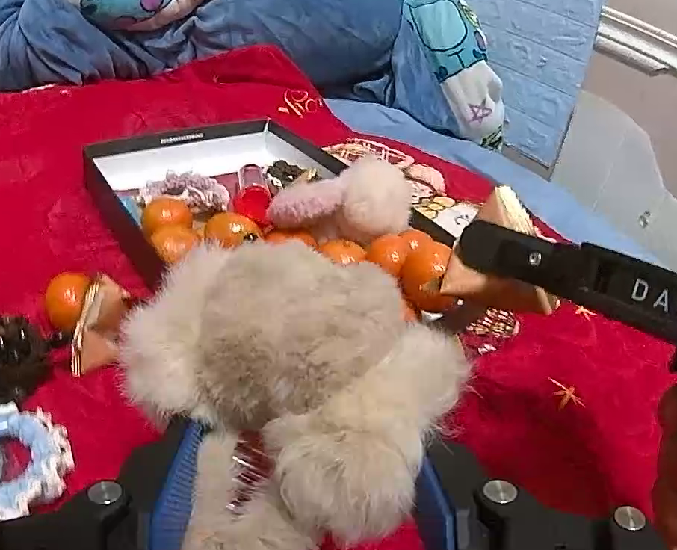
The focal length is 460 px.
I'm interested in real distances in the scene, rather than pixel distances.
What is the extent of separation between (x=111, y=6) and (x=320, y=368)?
2.492 feet

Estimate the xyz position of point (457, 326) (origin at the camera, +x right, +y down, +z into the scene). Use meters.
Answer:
(0.084, 0.035, 0.311)

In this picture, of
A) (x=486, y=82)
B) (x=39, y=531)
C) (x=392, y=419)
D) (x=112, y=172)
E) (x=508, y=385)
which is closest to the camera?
(x=39, y=531)

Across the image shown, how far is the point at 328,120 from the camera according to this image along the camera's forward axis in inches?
25.13

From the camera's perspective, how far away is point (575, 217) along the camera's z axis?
600mm

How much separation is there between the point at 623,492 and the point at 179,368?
0.274 metres

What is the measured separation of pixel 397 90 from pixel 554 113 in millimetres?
335

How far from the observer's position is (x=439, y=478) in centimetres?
7.8

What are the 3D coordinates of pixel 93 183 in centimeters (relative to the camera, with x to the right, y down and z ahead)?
(-20.7, -8.0, 34.4)

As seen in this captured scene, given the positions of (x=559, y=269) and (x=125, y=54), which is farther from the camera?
(x=125, y=54)

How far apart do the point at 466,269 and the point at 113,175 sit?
324mm

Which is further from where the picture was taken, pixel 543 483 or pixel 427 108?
pixel 427 108

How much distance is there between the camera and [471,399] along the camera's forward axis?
270 millimetres

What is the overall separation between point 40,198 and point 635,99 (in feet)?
3.064

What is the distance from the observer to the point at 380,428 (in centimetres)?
8.5

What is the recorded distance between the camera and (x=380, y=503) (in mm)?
79

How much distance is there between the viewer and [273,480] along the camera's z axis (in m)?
0.088

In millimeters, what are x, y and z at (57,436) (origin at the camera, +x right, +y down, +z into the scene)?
(-124, 72, 166)

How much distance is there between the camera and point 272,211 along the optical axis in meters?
0.303

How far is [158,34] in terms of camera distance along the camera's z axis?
2.191 feet

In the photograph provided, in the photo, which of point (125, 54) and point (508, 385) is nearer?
point (508, 385)

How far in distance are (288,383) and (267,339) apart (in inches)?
0.39

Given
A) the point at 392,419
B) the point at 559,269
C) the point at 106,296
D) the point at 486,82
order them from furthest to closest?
the point at 486,82
the point at 106,296
the point at 559,269
the point at 392,419
